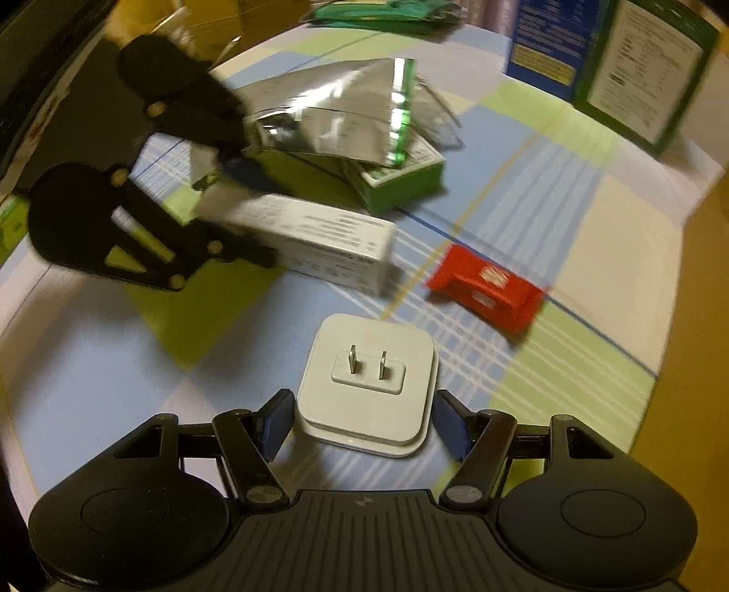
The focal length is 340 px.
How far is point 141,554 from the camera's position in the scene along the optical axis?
3.6 cm

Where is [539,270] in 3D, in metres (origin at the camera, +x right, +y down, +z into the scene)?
(0.116, -0.030, 0.200)

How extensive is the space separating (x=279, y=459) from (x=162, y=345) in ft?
0.350

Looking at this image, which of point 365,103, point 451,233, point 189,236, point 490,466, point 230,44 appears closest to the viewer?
point 490,466

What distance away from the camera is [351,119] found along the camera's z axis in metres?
0.178

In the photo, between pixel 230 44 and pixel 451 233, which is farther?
pixel 230 44

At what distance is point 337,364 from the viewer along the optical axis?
0.141 meters

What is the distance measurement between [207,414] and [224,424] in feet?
0.337

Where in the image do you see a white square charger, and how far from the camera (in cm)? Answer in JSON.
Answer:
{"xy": [369, 378], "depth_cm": 13.8}

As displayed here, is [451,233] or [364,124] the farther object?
[451,233]

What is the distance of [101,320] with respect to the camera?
20.5 cm

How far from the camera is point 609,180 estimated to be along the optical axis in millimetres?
235

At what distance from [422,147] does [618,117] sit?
27.9cm

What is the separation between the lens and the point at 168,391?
18.1cm

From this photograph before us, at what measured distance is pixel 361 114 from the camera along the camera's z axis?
0.177m

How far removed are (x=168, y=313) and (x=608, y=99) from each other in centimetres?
47.4

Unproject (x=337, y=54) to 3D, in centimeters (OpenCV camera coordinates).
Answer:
(-2.9, -33.8, 34.7)

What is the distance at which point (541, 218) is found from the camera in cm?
21.7
